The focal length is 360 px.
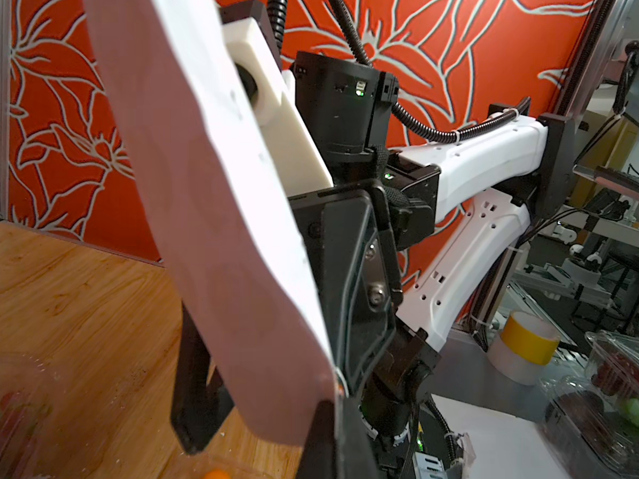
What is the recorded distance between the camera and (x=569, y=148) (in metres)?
0.403

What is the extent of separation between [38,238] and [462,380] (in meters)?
0.794

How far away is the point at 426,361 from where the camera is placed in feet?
1.394

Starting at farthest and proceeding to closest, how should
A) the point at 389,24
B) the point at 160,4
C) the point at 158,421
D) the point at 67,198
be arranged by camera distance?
the point at 67,198 → the point at 389,24 → the point at 158,421 → the point at 160,4

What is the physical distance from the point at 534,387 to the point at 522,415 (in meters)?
0.103

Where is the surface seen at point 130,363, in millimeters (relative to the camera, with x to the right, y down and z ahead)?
(-243, 148, 484)

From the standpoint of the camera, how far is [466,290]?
1.449ft

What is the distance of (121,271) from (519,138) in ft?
2.119

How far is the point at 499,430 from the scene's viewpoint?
0.547 meters

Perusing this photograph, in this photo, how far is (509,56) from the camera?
62.4 centimetres

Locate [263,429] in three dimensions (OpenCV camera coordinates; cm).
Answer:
(-1.4, 4.6, 9.8)

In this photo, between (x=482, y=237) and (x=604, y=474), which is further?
(x=604, y=474)

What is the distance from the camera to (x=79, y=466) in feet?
1.188

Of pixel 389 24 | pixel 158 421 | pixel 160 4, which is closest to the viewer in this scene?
pixel 160 4

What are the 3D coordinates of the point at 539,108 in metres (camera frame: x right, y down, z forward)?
(0.419, -0.234, 0.654)

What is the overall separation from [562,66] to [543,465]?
0.618 meters

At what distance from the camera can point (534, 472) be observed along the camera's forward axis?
0.498 m

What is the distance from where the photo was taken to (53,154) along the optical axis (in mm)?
720

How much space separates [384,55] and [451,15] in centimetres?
13.2

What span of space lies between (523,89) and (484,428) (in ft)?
1.810

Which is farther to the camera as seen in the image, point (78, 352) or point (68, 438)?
point (78, 352)

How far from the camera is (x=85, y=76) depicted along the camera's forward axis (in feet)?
2.187

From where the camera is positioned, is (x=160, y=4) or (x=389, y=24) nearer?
(x=160, y=4)
